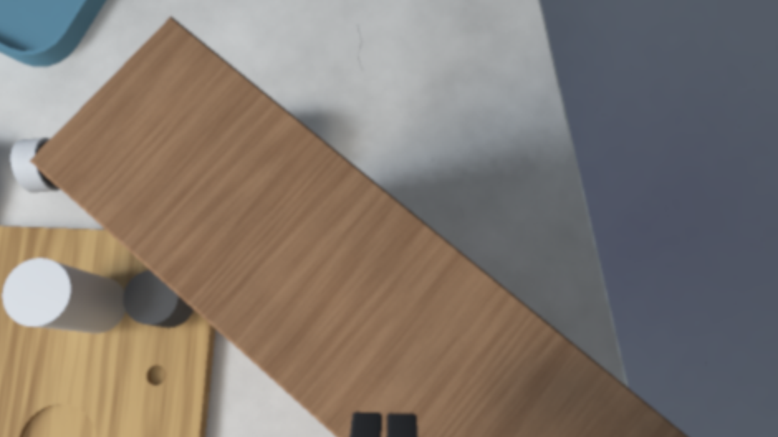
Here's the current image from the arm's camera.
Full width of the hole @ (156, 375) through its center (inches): 0.4 inches
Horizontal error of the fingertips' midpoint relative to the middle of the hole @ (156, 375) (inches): 5.3 inches
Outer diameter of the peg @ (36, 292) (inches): 1.3 inches
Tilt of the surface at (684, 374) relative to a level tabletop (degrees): 0°
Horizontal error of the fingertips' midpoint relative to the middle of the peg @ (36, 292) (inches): 7.0 inches
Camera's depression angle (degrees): 75°
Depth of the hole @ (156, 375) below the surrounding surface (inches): 0.2 inches
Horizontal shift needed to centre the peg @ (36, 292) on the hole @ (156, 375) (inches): 2.1 inches
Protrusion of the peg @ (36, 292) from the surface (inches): 2.2 inches
